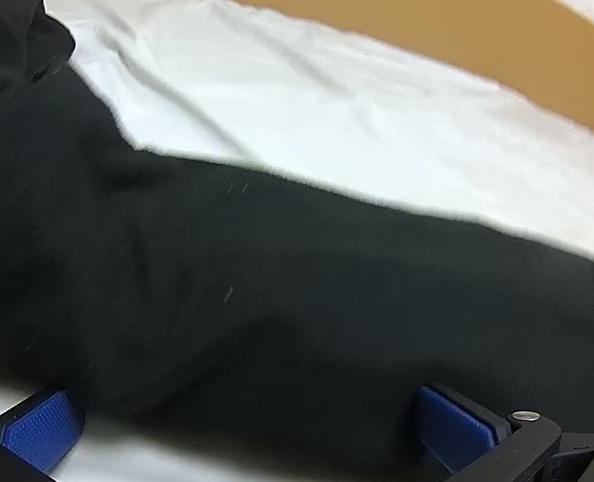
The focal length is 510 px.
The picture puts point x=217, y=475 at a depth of 155 millimeters.
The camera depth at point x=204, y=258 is 152 millimeters.
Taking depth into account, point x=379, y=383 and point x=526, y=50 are 964 millimeters apart.
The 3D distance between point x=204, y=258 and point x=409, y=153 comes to 356 millimeters.
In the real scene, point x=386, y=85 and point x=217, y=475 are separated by 601 millimeters, point to point.
